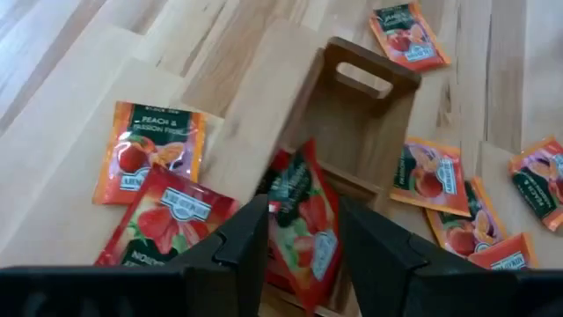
Q1. Find how much deeper pixel [502, 229] is than pixel [29, 246] in this image. Measure in cm. Just the number.
A1. 5.8

Q2. Find how much deeper pixel [457, 16] is than pixel [281, 246] in this image. Measure in cm. Just the number.
A2. 17.0

Q3. Find how much deeper pixel [440, 114] is than pixel [412, 267] in this image. Measure in cm. Just the number.
A3. 20.5

Q4. Estimate the camera's range to pixel [400, 97]. Measure in cm. Just the number.
A4. 20.8

